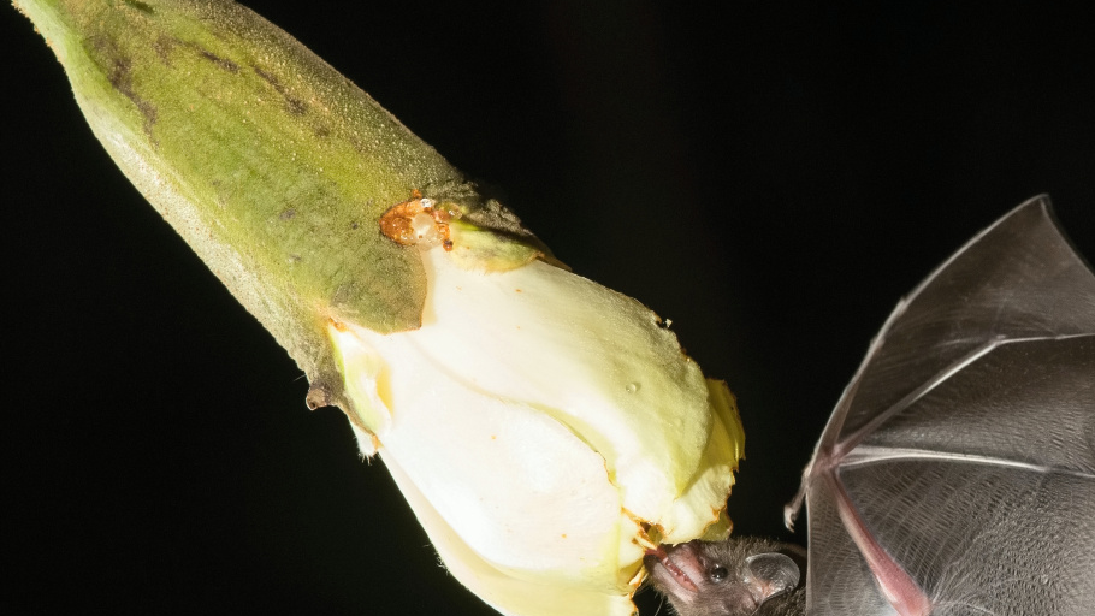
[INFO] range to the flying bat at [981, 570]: 23.8 centimetres
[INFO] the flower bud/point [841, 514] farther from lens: Point [841, 514]
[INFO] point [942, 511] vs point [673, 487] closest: Point [673, 487]
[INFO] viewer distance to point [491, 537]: 19.4 centimetres
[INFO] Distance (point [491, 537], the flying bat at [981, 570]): 8.0 centimetres
